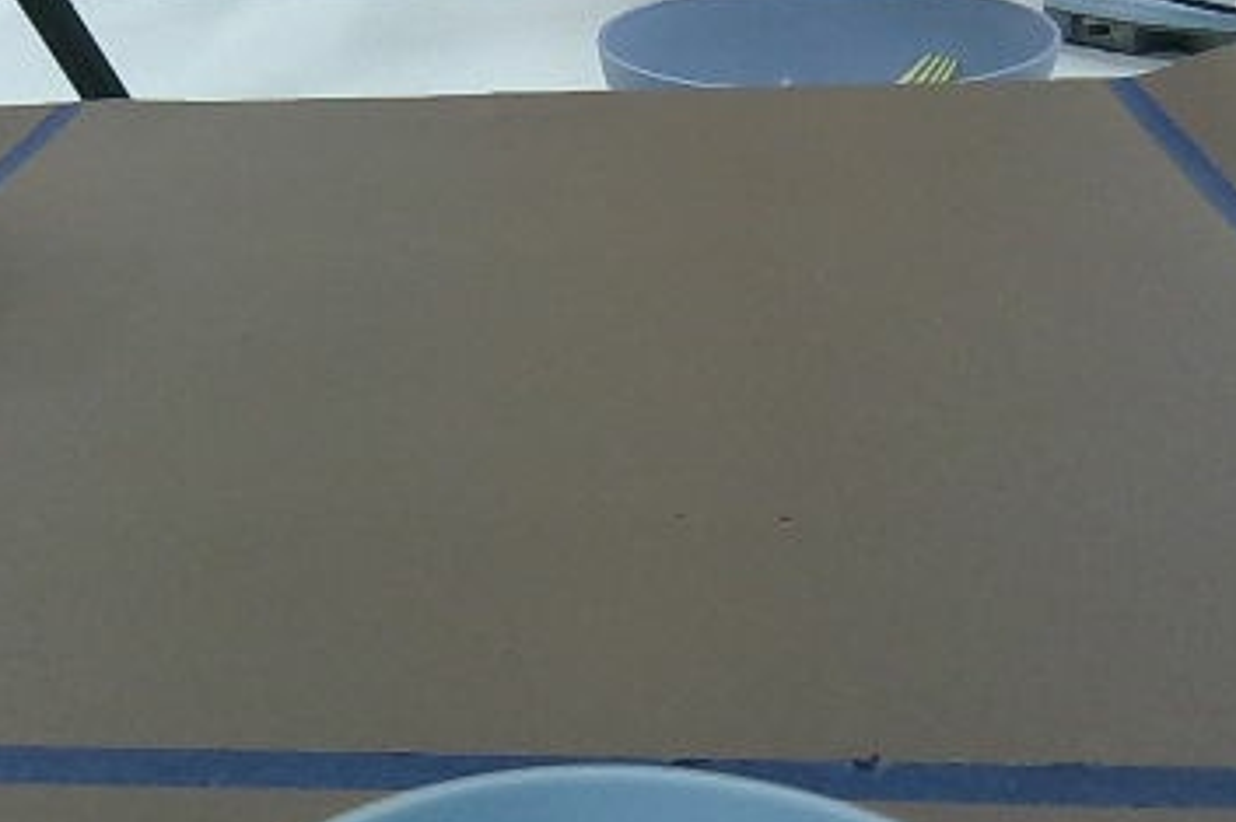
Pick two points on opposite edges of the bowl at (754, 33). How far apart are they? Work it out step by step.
Real size ~ 19.7 cm
Edges: (600, 36), (1055, 29)
Size in the image = sqrt((1055 - 600)**2 + (36 - 29)**2) = 455 px
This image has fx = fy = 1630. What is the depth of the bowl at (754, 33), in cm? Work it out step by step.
Distance from the camera = focal length * real size / size in the image = 1630 * 19.7 / 455 = 70.6 cm
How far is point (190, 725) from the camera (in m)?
0.288
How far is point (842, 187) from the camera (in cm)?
51.3
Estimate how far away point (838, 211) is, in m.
0.494
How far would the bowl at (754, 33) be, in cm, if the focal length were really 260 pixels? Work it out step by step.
Distance from the camera = focal length * real size / size in the image = 260 * 19.7 / 455 = 11.3 cm
